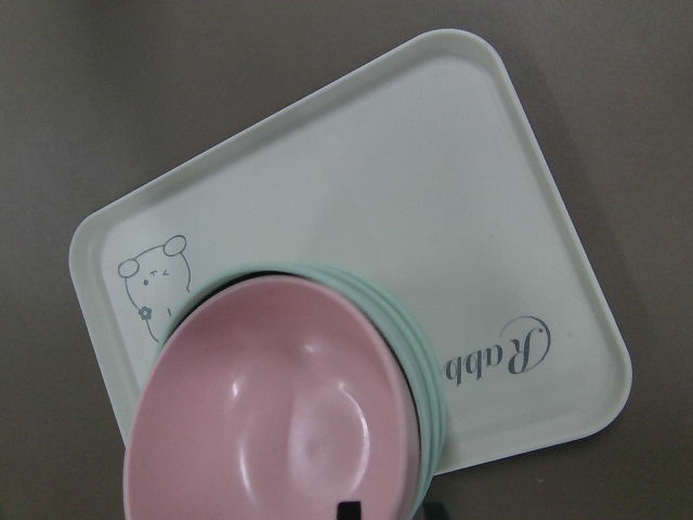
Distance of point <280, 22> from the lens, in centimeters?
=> 30.7 centimeters
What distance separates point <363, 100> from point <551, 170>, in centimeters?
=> 11.1 centimeters
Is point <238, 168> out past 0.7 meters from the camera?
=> No
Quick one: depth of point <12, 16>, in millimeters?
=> 380 millimeters
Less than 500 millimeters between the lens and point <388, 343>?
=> Yes
